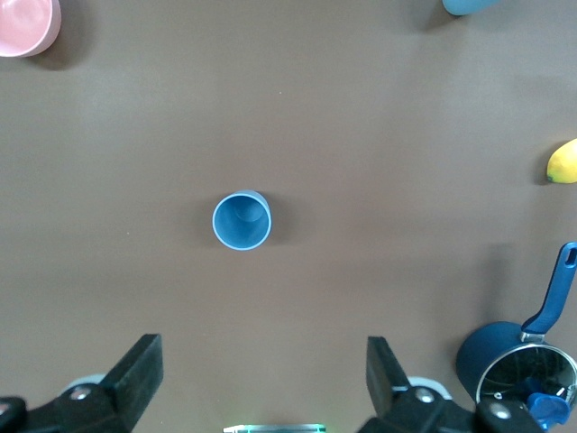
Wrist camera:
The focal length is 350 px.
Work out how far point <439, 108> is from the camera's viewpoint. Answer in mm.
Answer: It's roughly 539 mm from the lens.
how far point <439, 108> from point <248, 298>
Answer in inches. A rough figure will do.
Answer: Best guess: 17 in.
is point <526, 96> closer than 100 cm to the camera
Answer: yes
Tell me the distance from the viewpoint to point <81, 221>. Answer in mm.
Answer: It's roughly 567 mm from the lens.
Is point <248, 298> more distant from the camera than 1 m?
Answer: no
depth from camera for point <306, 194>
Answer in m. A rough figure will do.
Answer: 0.56 m from the camera.
